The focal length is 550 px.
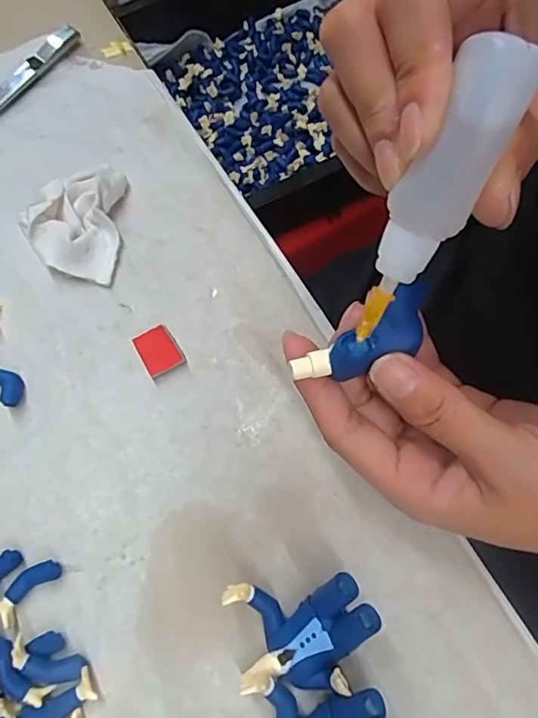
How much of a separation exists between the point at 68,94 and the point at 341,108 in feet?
0.779

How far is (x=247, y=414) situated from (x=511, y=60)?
169mm

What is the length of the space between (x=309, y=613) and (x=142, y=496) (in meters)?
0.087

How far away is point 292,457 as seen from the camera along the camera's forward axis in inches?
9.56

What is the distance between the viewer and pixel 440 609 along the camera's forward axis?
21.4cm

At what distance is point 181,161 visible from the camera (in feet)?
1.012

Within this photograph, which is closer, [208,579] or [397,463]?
[397,463]

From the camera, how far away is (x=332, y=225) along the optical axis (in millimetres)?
577

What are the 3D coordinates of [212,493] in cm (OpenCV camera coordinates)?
(-2.5, 5.9, 23.9)

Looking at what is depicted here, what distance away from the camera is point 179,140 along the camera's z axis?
31.3cm

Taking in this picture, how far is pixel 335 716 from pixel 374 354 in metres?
0.127

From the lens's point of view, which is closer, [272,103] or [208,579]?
[208,579]

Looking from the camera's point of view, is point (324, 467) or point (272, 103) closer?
point (324, 467)

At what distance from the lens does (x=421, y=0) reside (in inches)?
5.36

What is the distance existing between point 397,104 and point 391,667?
7.73 inches

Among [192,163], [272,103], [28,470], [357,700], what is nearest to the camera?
[357,700]

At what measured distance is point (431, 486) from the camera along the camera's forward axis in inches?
7.52

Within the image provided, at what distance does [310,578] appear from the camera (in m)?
0.225

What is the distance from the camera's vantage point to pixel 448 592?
217mm

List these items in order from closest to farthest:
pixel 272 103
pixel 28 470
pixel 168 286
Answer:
pixel 28 470 < pixel 168 286 < pixel 272 103

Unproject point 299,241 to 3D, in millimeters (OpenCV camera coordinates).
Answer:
(32, -124, 575)

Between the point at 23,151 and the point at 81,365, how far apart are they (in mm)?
143

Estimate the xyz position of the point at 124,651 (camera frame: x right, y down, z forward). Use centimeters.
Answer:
(-5.8, 11.7, 21.9)
